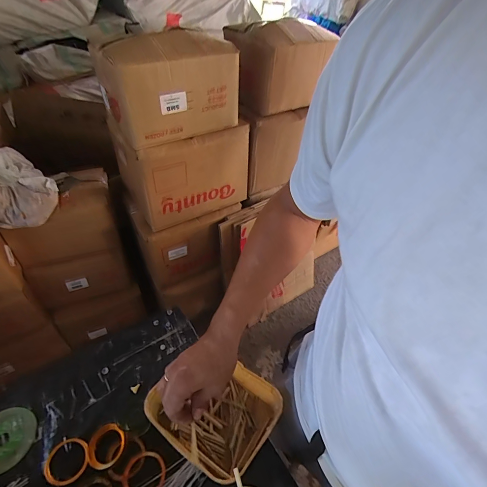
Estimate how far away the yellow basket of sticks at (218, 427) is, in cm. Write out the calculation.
Edge pixels: (154, 385), (253, 459)
Actual size ≈ 21.3 cm
Size in pixels = √((253 - 154)² + (459 - 385)²) = 124 px
Focal length ≈ 300 px
Depth = focal length × actual size / size in pixels = 300 × 21.3 / 124 = 51.5 cm
